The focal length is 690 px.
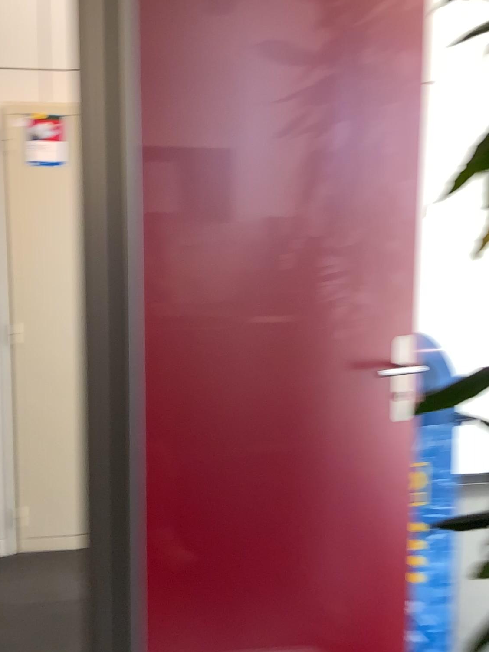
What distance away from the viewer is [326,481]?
178 cm

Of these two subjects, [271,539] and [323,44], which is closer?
[323,44]

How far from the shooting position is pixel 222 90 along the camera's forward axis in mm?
1480

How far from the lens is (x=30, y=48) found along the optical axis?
3.18 m

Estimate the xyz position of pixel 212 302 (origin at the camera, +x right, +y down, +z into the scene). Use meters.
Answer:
(-0.07, -0.05, 1.54)

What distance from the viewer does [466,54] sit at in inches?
140

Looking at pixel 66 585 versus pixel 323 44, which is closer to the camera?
pixel 323 44

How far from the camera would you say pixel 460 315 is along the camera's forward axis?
12.0 ft

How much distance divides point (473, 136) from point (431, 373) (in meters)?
1.85

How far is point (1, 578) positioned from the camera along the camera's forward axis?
2.78 meters

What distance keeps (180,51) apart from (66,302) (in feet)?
5.61

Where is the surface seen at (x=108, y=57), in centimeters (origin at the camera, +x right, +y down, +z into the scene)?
(-24, -47, 120)

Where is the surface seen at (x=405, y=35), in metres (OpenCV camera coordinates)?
(0.41, -0.74, 1.74)

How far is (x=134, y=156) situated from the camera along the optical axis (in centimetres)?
126

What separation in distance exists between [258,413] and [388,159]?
28.5 inches

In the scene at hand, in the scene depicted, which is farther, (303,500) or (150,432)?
(303,500)

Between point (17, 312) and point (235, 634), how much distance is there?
67.1 inches

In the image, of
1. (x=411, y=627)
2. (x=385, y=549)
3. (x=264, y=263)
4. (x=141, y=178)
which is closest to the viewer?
(x=141, y=178)

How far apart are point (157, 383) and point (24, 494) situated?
1.79 metres

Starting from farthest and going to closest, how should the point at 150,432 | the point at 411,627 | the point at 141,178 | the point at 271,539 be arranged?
the point at 411,627 > the point at 271,539 > the point at 150,432 > the point at 141,178

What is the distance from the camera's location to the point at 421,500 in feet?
6.58

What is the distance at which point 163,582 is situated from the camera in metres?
1.56

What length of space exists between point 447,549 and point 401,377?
60cm
